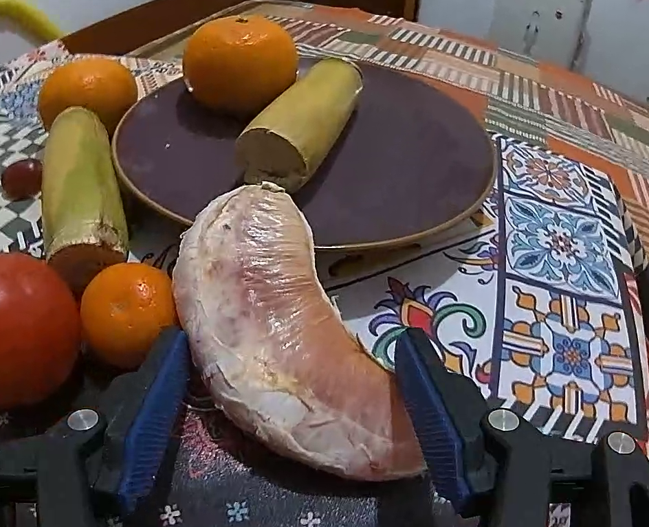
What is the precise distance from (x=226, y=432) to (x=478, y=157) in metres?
0.166

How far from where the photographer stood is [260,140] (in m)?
0.164

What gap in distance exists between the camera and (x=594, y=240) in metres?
0.197

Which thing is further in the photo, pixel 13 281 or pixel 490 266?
pixel 490 266

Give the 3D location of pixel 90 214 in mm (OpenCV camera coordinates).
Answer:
(-79, -16, 128)

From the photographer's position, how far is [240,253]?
12.0 centimetres

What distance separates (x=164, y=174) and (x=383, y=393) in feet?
0.449

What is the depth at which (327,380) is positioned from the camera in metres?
0.111

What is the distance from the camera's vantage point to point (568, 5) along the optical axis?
1.177 meters

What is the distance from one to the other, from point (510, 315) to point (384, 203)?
72 mm

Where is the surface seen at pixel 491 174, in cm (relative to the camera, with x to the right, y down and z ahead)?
(7.7, -4.0, 18.1)

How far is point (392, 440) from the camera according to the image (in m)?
0.107

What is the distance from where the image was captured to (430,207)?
174mm

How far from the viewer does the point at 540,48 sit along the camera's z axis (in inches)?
53.16

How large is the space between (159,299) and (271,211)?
0.043 metres

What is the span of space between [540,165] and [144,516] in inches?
10.82

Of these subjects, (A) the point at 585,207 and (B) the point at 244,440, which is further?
(A) the point at 585,207

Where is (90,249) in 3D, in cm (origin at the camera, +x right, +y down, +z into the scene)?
(-7.4, -0.4, 12.1)

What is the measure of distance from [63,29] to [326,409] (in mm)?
1618

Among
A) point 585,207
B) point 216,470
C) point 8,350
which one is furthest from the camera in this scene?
point 585,207

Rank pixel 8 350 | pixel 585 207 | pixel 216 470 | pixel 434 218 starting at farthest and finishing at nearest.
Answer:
pixel 585 207 → pixel 434 218 → pixel 216 470 → pixel 8 350

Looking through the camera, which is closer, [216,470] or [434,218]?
[216,470]

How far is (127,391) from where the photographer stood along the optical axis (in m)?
0.081
